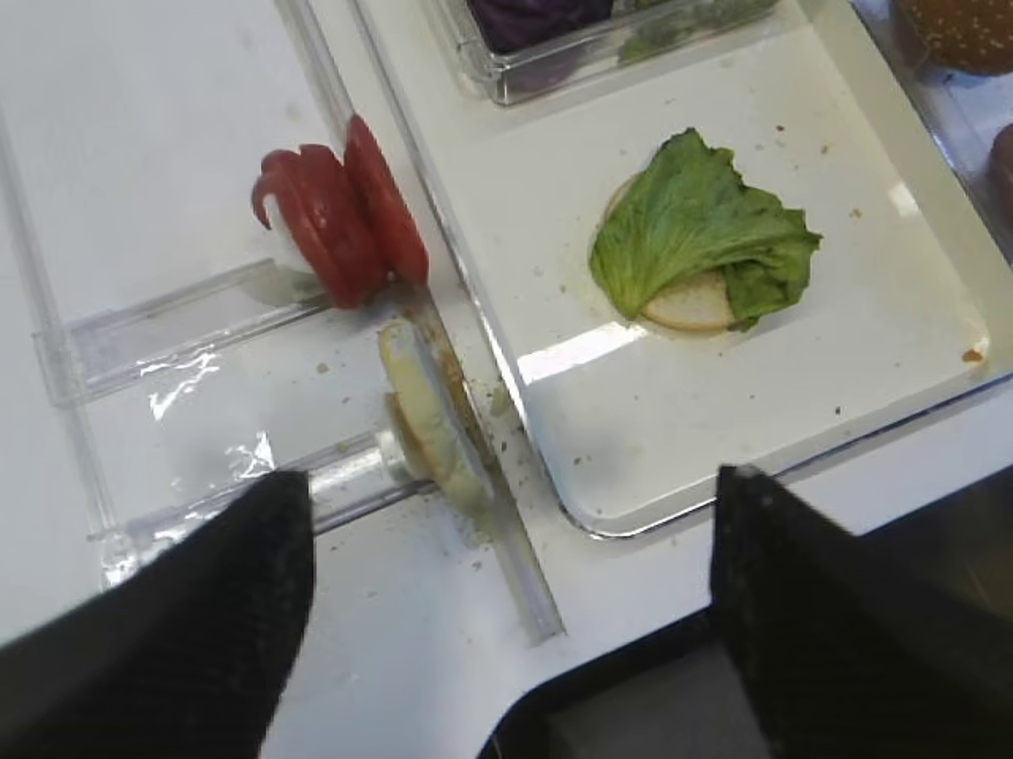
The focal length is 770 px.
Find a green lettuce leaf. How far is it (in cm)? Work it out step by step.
Pixel: (687, 220)
Endpoints: (626, 192), (775, 311)
Size in pixels = sqrt((775 - 626)**2 + (311 - 192)**2) = 191 px
Physical size ~ 9.1 cm
Distance = focal length * physical size / size in pixels = 770 * 9.1 / 191 = 36.7 cm
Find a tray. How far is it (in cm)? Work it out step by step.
Pixel: (635, 411)
Endpoints: (468, 280), (904, 94)
Size in pixels = sqrt((904 - 468)**2 + (280 - 94)**2) = 474 px
Physical size ~ 24.8 cm
Distance = focal length * physical size / size in pixels = 770 * 24.8 / 474 = 40.3 cm
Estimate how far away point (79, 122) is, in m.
0.411
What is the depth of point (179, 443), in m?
0.367
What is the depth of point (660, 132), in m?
0.421
